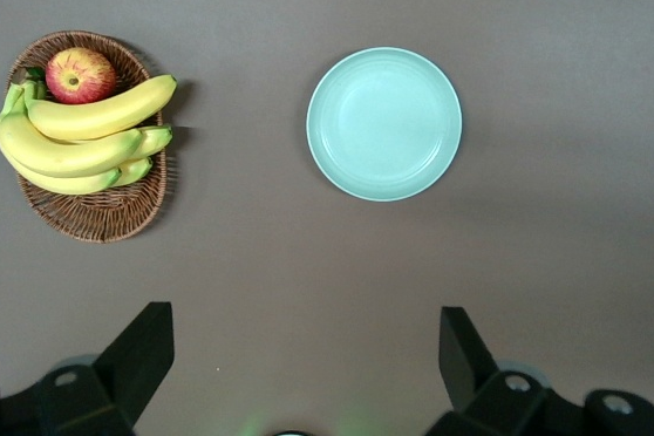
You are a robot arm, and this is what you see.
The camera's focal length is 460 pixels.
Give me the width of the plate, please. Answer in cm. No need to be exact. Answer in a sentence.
To fit around the plate, the fingers should spread 20 centimetres.
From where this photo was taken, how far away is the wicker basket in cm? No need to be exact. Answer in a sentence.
The camera sees the wicker basket at a depth of 63 centimetres.
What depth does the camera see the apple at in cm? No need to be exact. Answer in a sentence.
The estimated depth of the apple from the camera is 53 centimetres.
